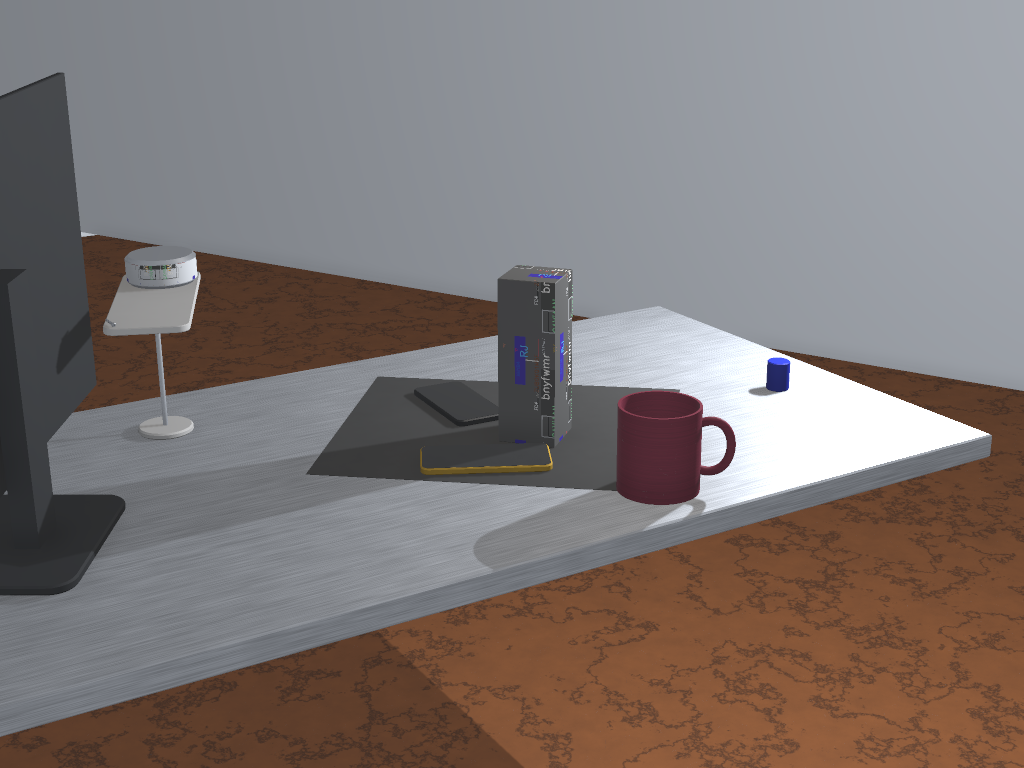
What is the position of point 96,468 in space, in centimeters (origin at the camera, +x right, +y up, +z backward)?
(-47.4, -9.6, -166.6)

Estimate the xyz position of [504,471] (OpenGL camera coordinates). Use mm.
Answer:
(-8, -98, -1643)

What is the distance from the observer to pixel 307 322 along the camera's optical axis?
4.852m

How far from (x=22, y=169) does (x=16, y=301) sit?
0.170 m

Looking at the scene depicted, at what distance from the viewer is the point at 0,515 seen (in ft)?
4.984

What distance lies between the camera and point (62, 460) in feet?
5.544

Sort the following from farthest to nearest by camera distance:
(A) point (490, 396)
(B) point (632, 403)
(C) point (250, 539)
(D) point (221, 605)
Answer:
(A) point (490, 396)
(B) point (632, 403)
(C) point (250, 539)
(D) point (221, 605)

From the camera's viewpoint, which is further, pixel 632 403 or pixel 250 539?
pixel 632 403

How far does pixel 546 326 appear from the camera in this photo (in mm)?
1671

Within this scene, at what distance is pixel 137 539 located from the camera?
148.5 centimetres

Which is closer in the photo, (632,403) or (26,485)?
(26,485)

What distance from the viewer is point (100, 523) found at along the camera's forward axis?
1499mm

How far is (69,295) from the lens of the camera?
1.624 m

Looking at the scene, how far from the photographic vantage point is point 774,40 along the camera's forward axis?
14.012 ft

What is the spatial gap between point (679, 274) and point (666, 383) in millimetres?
2762

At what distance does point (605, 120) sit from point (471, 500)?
3.237m

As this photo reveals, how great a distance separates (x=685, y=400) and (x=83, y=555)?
0.650 meters
